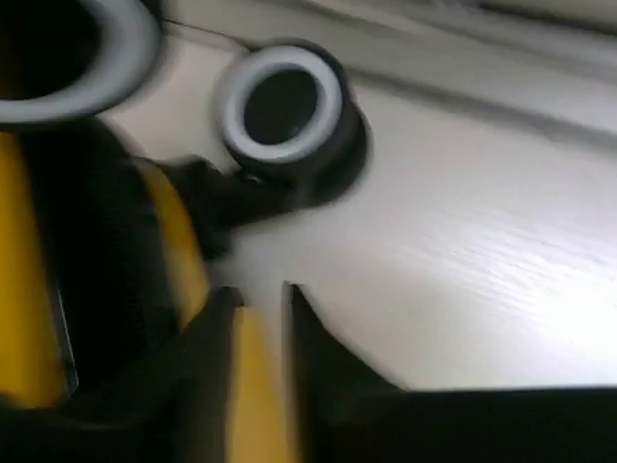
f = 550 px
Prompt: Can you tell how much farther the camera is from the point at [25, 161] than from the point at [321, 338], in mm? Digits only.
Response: 58

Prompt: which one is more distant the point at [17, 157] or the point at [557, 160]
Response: point at [557, 160]

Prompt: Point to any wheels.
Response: [284, 108]

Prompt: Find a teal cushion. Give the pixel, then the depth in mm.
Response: not in the image

